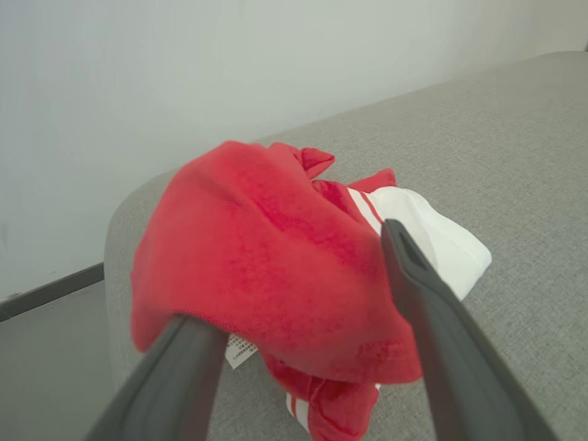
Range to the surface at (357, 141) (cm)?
The depth is 36.9cm.
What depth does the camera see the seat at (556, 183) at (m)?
I'd say 0.287m.
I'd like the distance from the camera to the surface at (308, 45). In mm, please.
Maybe 629mm.
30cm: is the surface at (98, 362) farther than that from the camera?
yes
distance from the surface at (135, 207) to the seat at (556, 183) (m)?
Roughly 0.442m.
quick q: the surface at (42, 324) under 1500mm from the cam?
yes
